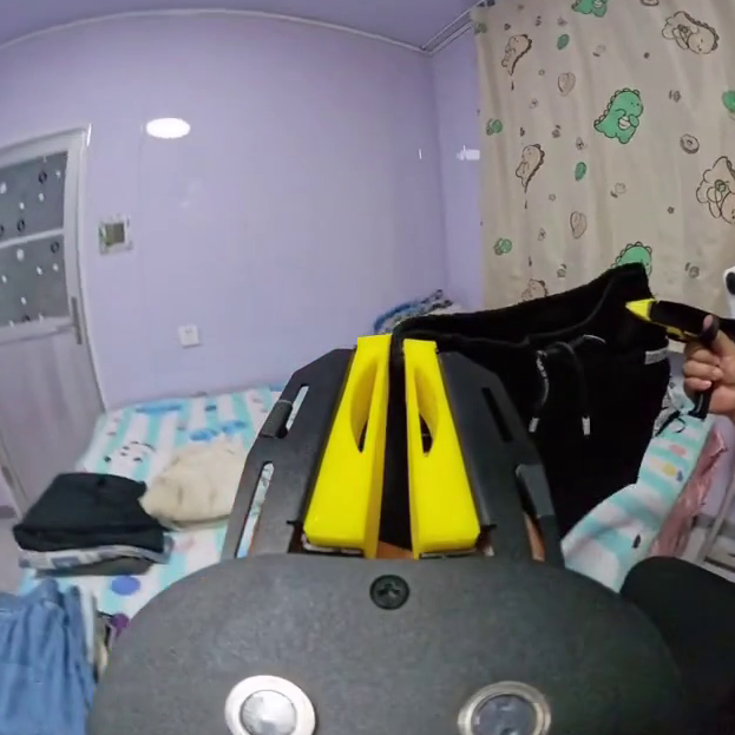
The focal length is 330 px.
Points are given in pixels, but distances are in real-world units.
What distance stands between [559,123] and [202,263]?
2.67 meters

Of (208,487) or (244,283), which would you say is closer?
(208,487)

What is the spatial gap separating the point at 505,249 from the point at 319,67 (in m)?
2.24

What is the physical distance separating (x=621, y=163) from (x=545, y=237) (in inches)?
28.35

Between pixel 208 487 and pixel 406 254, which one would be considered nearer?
pixel 208 487

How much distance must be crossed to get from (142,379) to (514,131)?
3.31 metres

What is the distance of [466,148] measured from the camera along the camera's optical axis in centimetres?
237.3

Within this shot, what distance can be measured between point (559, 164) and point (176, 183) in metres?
2.67

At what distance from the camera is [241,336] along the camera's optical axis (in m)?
2.42

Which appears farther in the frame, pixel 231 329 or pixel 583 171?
pixel 231 329

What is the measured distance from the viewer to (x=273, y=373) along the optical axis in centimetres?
258.0

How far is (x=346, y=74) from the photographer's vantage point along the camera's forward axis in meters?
2.19

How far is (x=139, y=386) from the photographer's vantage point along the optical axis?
7.199ft

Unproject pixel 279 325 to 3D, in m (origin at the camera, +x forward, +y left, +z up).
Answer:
(2.515, 0.690, 0.322)

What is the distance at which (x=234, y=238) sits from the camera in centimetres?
223.5

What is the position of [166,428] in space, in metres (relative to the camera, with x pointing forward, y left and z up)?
(1.881, 1.266, -0.401)

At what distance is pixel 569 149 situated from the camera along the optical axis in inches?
61.09

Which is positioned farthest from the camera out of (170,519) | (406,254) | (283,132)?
(406,254)

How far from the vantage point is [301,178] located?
2310 millimetres

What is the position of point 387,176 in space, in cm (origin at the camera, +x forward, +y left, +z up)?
(257.6, -14.9, 165.6)

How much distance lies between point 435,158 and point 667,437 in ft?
9.56

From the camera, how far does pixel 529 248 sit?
81.38 inches

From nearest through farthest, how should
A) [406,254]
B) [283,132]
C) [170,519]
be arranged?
[170,519]
[283,132]
[406,254]
